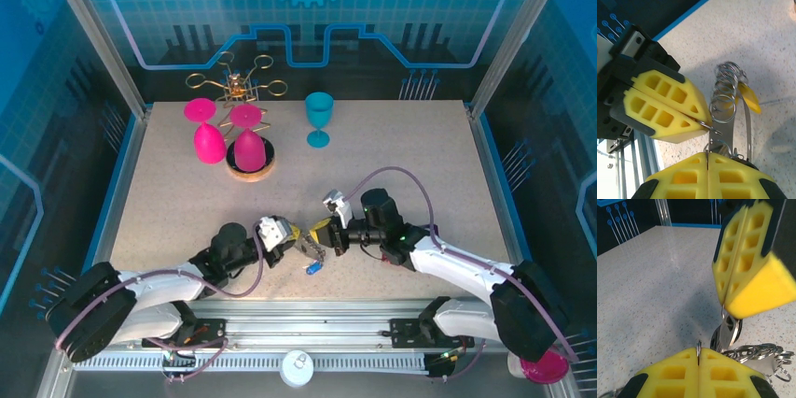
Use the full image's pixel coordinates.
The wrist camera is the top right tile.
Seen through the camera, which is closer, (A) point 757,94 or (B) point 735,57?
(A) point 757,94

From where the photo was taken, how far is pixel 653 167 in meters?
0.30

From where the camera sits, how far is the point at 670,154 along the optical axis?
28.8 cm

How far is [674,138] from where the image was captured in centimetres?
12.1

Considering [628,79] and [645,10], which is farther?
[645,10]

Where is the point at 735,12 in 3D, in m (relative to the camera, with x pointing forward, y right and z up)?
(0.437, 0.106, 0.237)

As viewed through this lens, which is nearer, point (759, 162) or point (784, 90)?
point (759, 162)

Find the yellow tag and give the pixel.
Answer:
(750,96)

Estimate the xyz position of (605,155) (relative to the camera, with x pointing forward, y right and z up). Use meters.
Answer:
(0.375, -0.205, -0.127)

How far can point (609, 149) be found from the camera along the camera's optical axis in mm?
369

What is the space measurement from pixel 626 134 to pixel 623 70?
0.07 metres

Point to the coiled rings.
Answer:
[725, 96]

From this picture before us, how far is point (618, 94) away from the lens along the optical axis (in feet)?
0.41

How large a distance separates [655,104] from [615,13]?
585 millimetres

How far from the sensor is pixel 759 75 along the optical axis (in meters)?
0.28

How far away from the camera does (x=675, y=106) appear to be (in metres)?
0.12

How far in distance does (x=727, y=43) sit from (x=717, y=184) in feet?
1.20

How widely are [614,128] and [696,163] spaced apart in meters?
0.11

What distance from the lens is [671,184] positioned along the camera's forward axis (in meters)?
0.06
